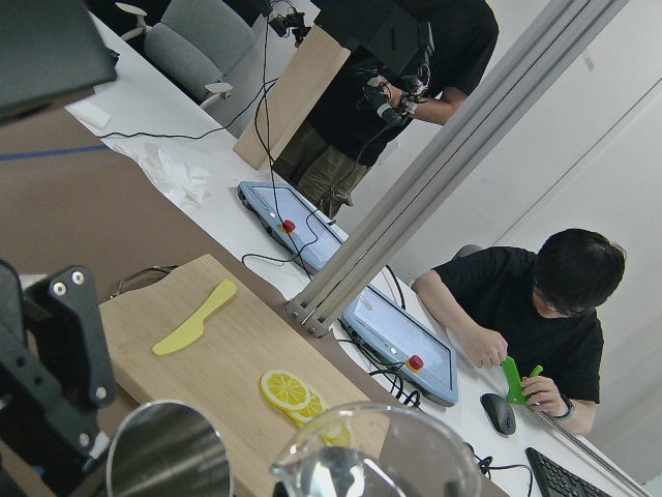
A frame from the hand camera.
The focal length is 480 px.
> Determine whether the surface at (480, 227) is positioned farther from the camera than the surface at (559, 259). (Y/N)
Y
> What's the camera's distance to the surface at (293, 316) in meters?
0.68 metres
> Tell me if the surface at (176, 101) is nearer to the camera than 3 metres. (Y/N)
Y
> is the surface at (529, 256) more distant from the lens than the surface at (625, 139)
(Y/N)
N
> Depth of the surface at (223, 477) from the viewer in meters?
0.17 metres
